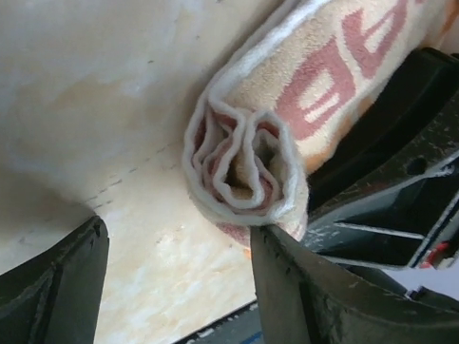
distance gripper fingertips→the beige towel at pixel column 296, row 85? 6.8 centimeters.
